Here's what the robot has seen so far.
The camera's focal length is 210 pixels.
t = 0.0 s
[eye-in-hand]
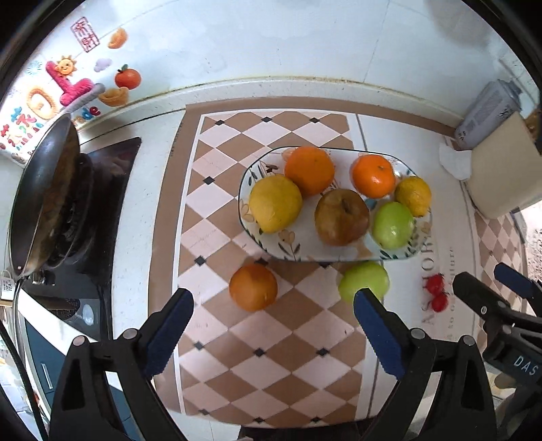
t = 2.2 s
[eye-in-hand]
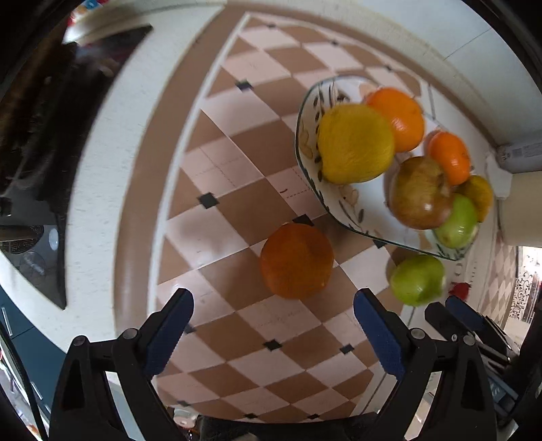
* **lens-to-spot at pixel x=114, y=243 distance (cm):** 15.8
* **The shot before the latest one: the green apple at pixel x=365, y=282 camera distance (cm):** 20.6
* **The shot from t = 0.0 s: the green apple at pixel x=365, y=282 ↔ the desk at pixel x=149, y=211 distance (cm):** 32.3
